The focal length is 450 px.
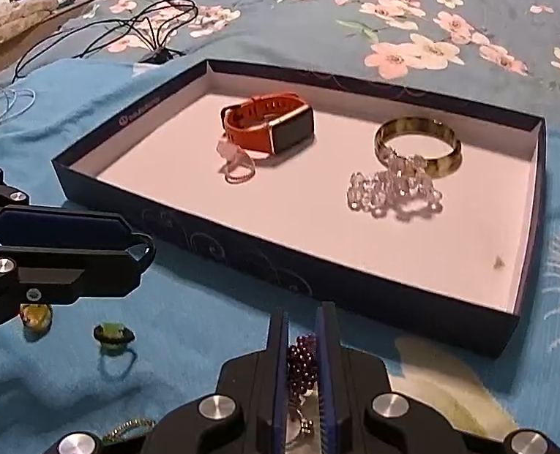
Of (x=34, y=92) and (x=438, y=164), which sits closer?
(x=438, y=164)

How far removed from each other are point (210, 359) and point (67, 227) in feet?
0.287

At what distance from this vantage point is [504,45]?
697 millimetres

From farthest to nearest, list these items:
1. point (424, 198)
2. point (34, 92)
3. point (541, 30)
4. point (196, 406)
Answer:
point (541, 30)
point (34, 92)
point (424, 198)
point (196, 406)

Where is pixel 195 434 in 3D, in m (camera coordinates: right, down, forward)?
(-0.015, 0.037, 0.073)

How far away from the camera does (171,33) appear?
2.961ft

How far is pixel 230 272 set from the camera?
23.9cm

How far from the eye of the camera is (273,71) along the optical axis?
14.66 inches

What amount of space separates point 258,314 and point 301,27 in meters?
0.546

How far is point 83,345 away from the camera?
0.209 metres

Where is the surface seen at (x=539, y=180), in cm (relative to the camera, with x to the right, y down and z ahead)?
(15.1, -2.6, 23.2)

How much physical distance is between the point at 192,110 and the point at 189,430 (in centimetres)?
34.6

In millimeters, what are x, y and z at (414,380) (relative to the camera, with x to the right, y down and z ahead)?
(57, 67, 180)

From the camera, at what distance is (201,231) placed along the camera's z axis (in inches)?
9.09

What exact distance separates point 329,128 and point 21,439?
0.291 metres

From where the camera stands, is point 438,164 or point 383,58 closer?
point 438,164

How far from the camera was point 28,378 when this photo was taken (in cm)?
19.5

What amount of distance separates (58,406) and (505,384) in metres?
0.204

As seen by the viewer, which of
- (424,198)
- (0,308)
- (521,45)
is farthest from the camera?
(521,45)

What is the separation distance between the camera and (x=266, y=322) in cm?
21.3

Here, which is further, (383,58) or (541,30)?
(541,30)

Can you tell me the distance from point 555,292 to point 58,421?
256 mm

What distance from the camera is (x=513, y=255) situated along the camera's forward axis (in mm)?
225
